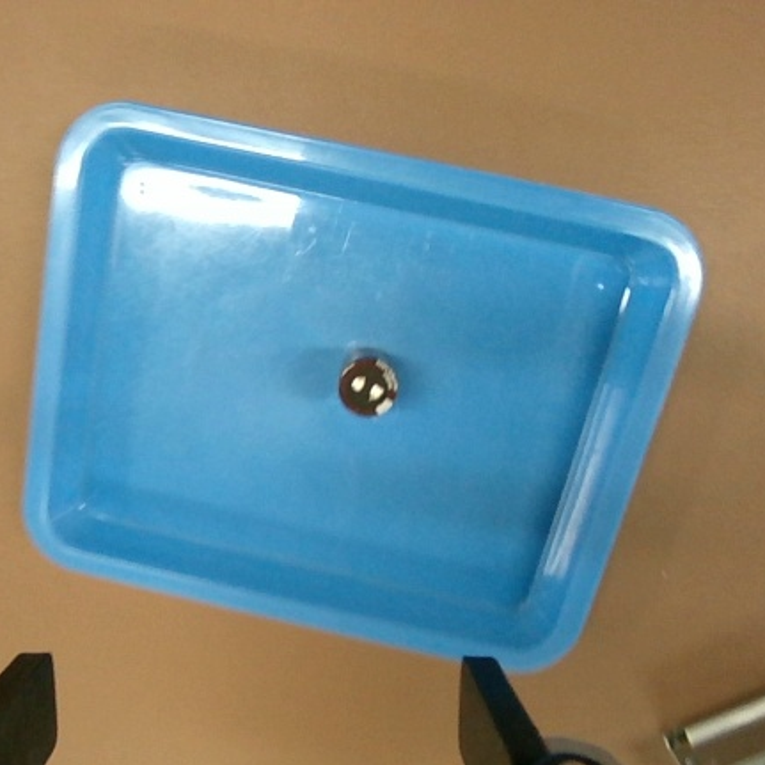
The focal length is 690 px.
> how much do i slide the jaws over and up or down so they're lined up on the blue tray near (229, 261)
(in inches)
Lining up the fingers on the blue tray means moving them 1 inch left and 5 inches up.
> How far to go forward till I'm level with the blue tray? (in inches)
The forward offset of the blue tray from the gripper's fingertips along the gripper's axis is 9 inches.
